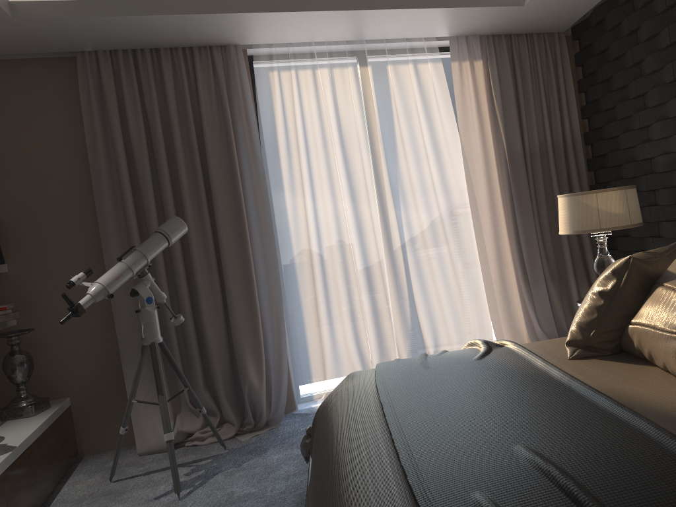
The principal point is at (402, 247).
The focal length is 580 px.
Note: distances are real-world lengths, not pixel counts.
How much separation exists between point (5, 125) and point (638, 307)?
3.69 metres

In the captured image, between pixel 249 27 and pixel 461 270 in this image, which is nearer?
pixel 249 27

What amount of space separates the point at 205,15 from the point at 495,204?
2304mm

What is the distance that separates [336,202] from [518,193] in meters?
1.39

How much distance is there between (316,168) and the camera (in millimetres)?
3987

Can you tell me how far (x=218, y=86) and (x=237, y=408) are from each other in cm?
209

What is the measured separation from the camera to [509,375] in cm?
199

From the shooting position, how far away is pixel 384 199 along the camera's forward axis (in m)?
4.12

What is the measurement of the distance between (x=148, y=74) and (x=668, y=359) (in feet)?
11.1

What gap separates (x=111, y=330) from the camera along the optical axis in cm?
371

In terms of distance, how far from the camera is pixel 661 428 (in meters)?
1.35

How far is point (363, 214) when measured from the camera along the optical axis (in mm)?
4059

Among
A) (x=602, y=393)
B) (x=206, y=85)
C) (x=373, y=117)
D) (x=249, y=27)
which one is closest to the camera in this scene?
(x=602, y=393)

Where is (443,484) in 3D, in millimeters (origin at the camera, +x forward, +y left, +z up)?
(1284, -92, -523)

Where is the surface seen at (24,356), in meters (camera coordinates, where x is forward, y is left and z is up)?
(3.32, 2.16, -0.62)

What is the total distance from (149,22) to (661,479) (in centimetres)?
334

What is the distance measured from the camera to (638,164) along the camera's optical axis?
148 inches

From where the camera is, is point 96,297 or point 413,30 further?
point 413,30

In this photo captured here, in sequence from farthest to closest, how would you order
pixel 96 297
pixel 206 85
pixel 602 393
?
pixel 206 85, pixel 96 297, pixel 602 393

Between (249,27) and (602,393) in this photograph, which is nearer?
(602,393)

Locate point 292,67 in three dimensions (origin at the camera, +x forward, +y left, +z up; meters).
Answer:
(4.00, 0.75, 1.25)

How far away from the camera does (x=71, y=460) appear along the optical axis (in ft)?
11.5

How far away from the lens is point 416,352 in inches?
165
